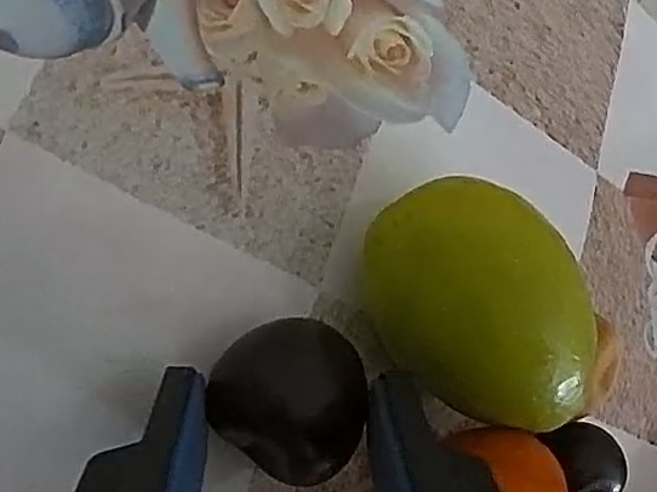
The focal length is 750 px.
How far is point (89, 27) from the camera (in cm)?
13.3
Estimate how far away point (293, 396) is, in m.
0.116
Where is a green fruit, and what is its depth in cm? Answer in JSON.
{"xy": [478, 299], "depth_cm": 12.4}
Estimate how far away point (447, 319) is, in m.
0.125
